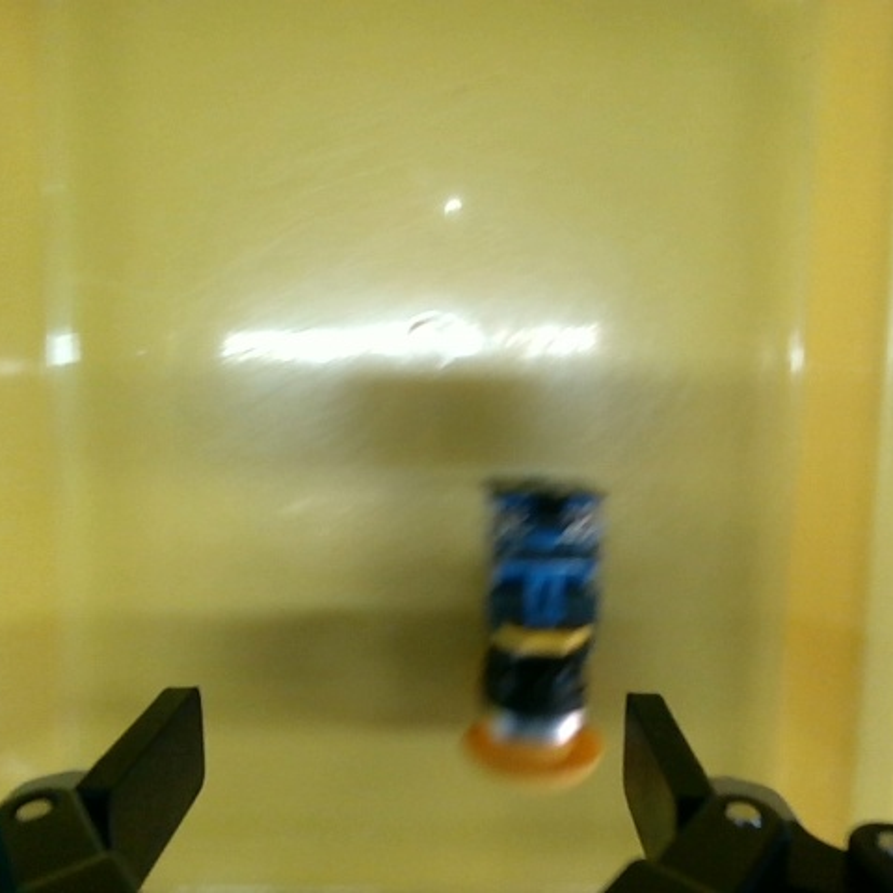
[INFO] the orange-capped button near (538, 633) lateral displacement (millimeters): right 28
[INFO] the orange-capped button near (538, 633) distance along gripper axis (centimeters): 1.0
